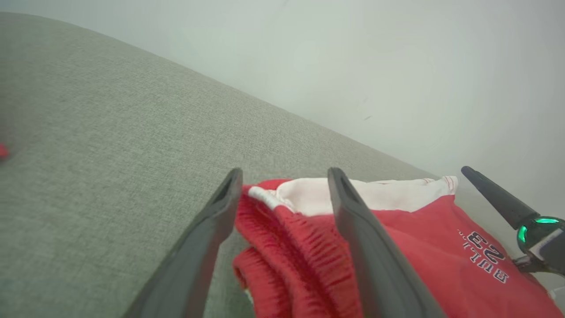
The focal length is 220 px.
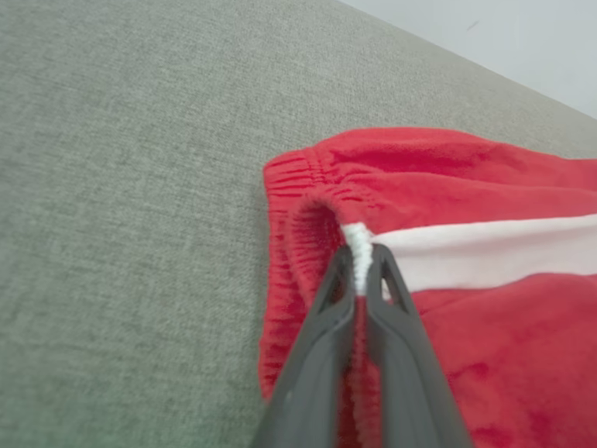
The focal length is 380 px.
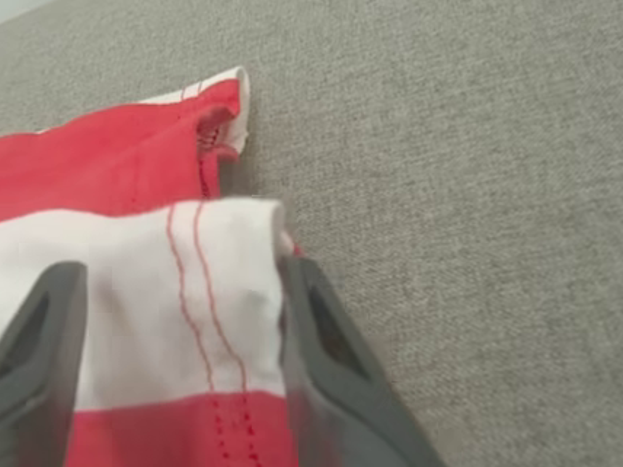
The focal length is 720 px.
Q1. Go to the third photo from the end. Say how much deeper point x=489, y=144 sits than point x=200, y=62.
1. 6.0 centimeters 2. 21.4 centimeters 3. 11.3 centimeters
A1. 3

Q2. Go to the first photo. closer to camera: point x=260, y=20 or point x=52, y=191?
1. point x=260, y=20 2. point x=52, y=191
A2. 2

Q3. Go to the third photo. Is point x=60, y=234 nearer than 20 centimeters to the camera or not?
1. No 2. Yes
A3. 2

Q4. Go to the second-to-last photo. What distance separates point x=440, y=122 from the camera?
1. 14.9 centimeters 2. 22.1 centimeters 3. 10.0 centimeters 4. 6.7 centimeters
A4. 2

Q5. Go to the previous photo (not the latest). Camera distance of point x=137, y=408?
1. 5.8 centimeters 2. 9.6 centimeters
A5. 2

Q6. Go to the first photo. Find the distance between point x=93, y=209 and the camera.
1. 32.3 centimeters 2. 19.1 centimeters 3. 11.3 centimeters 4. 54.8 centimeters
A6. 3

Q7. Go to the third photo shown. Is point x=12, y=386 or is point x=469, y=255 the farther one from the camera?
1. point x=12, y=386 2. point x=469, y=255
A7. 2

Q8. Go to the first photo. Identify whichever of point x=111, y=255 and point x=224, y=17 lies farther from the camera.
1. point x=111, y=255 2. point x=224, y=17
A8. 2

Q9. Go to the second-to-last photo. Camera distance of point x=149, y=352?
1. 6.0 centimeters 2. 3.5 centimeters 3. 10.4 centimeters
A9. 3

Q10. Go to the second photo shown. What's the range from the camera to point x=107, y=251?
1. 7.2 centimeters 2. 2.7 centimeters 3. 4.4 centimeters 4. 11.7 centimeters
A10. 4

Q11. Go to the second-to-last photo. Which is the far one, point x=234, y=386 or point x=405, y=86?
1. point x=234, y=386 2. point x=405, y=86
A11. 2

